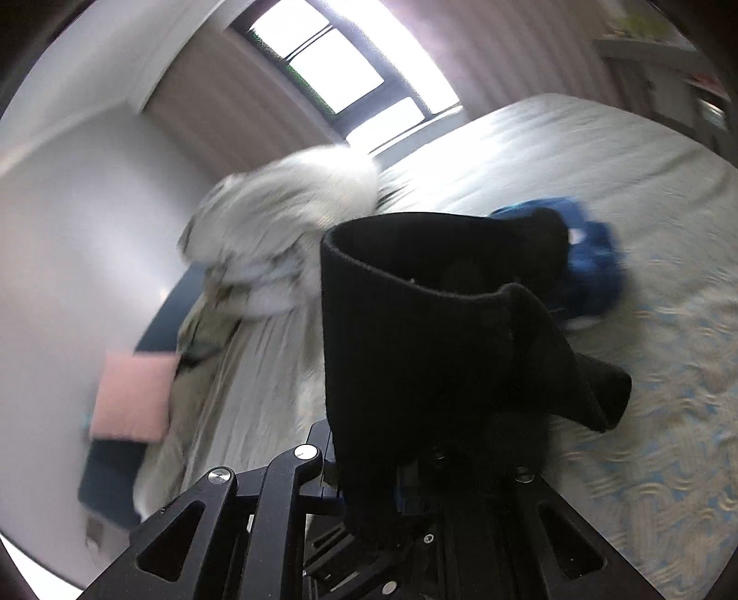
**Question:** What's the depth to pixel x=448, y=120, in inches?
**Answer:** About 63.1 inches.

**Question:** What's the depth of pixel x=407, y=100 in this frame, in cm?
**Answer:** About 168.6 centimeters.

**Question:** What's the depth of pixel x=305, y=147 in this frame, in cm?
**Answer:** About 180.9 centimeters.

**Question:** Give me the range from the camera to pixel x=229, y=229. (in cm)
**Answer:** About 68.6 centimeters.

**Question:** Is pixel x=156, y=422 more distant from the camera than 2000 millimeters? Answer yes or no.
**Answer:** No.

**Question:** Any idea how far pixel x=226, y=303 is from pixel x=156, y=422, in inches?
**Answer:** About 21.5 inches.

